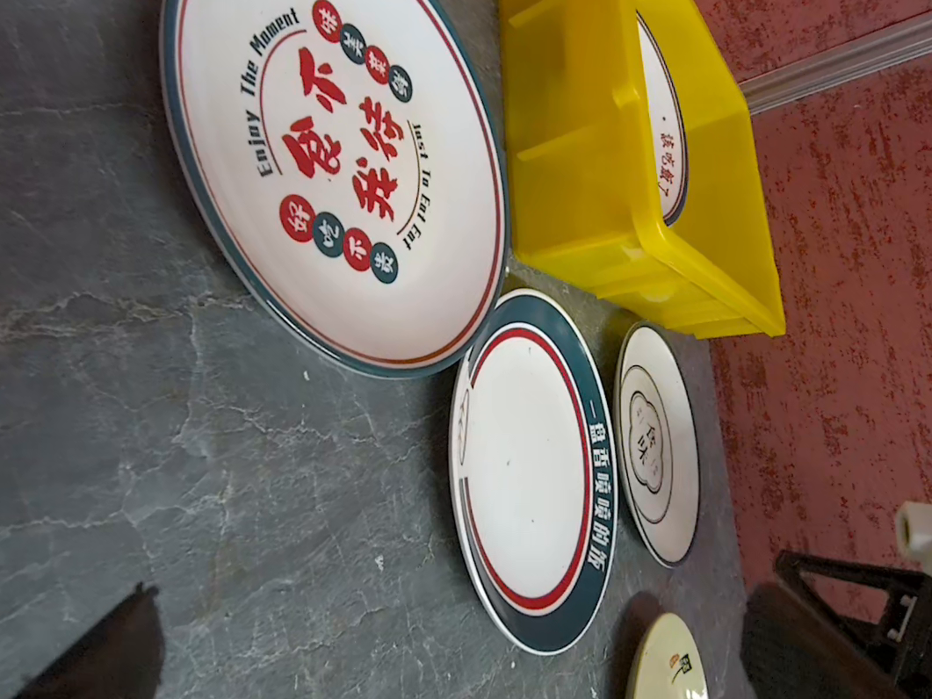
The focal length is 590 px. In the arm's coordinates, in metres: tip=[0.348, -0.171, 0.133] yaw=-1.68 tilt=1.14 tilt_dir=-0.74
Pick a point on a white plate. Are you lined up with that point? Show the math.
White plate: at (333, 134)
Going straight down, the gripper lands at: (95, 584)
Error right in the image: about 0.064 m
Error up in the image: about 0.166 m
Image right, in the arm's axes = (cos(yaw), sin(yaw)) = (cos(-1.68), sin(-1.68)) = (-0.109, -0.994)
Image up, in the arm's axes = (-sin(yaw), cos(yaw)) = (0.994, -0.109)
Move = error right * image right + error up * image up = 0.064 * (-0.109, -0.994) + 0.166 * (0.994, -0.109) = (0.158, -0.082) m
New position = tip + move = (0.348, -0.171) + (0.158, -0.082) = (0.506, -0.253) m
Distance to move = sqrt(0.158^2 + (-0.082)^2) = 0.178 m
Lined up (within 0.02 m)? 0.178 >= 0.02, so no
